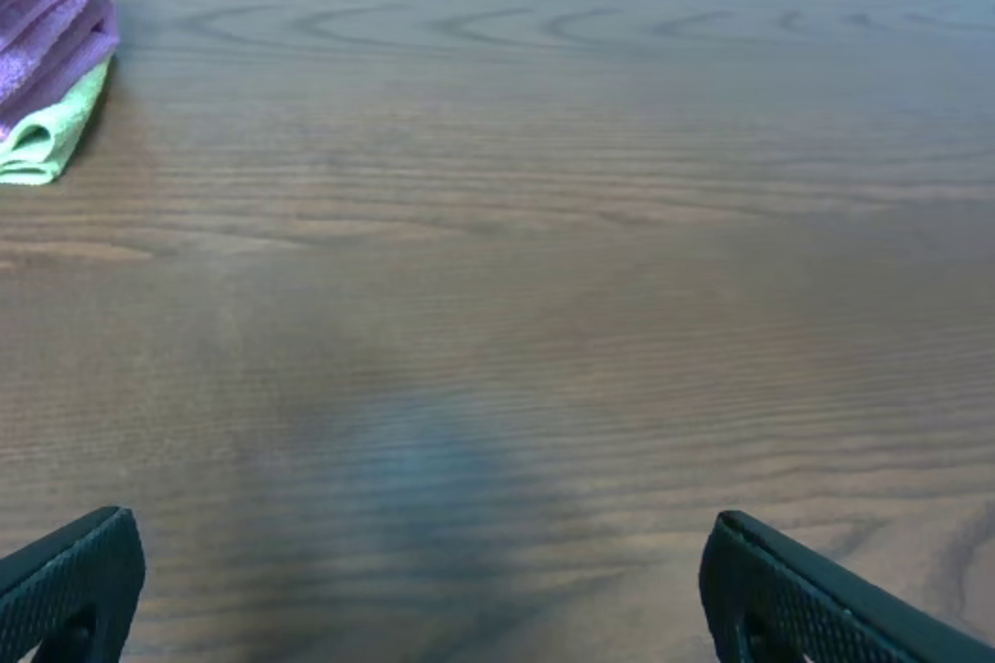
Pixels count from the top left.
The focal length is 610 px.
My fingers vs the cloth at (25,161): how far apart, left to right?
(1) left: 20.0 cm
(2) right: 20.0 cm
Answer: 1
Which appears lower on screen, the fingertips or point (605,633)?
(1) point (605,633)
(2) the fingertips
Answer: 1
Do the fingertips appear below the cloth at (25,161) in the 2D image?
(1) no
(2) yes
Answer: 2
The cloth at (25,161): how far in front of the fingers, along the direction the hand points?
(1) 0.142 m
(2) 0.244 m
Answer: 2
